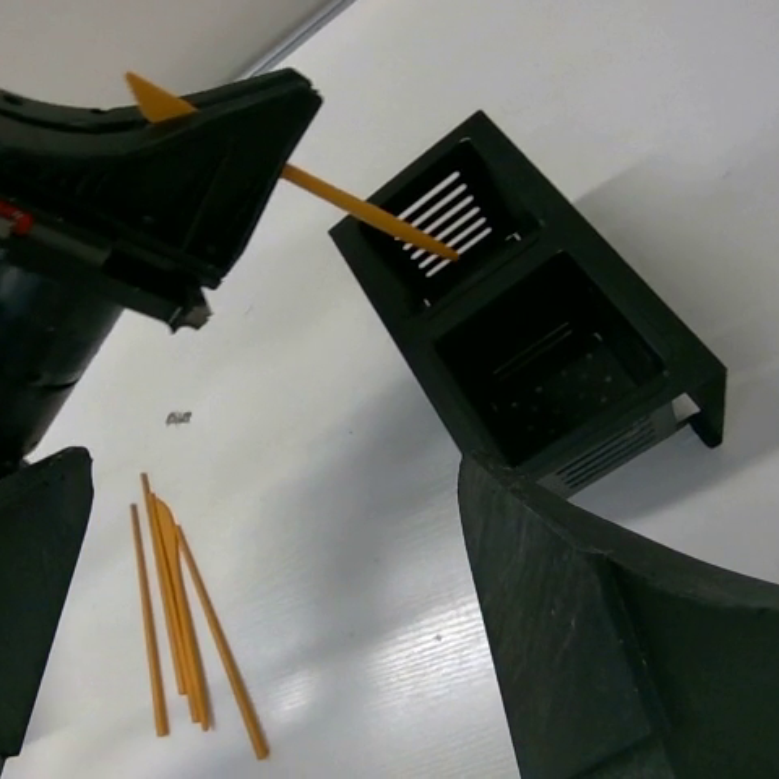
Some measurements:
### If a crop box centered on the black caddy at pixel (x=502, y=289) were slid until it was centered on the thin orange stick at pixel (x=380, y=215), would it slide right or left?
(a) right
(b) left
(b) left

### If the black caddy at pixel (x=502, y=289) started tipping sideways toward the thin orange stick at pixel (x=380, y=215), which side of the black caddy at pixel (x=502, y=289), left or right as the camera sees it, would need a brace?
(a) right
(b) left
(b) left

